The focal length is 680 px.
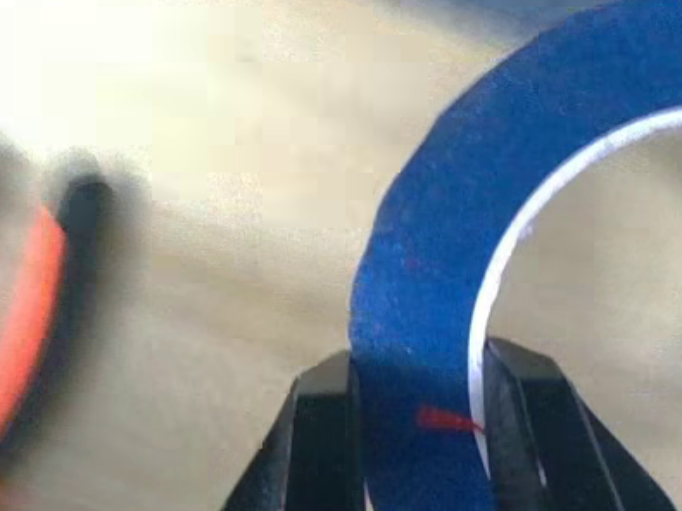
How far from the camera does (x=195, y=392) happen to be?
15.8cm

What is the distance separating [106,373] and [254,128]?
6.8cm

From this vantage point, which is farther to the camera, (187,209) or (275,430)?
(187,209)

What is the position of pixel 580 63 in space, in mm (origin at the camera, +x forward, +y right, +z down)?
(106, 37, -30)

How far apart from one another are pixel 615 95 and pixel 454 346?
4.6 centimetres

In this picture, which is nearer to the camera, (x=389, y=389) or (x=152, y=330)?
(x=389, y=389)

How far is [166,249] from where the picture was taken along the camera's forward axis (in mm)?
161

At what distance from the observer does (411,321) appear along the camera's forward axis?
0.320 ft

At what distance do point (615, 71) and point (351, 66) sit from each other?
0.273 ft

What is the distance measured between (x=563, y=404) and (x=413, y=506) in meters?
0.03

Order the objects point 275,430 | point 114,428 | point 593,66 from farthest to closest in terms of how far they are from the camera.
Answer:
point 114,428
point 593,66
point 275,430

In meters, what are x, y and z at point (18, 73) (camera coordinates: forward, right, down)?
(0.162, -0.074, -0.042)

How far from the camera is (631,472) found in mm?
70

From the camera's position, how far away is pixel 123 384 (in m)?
0.15

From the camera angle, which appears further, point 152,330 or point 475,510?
point 152,330

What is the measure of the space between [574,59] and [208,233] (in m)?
0.09

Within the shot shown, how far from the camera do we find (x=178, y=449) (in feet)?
0.51

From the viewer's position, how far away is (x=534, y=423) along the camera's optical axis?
7.6 centimetres

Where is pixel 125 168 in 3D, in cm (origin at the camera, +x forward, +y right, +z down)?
(16.2, -5.0, -2.0)

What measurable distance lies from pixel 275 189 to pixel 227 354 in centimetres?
4.2

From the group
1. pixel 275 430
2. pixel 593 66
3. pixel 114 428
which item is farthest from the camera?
pixel 114 428

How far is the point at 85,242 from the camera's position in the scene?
0.16m

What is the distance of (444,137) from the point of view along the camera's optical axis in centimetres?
10.5
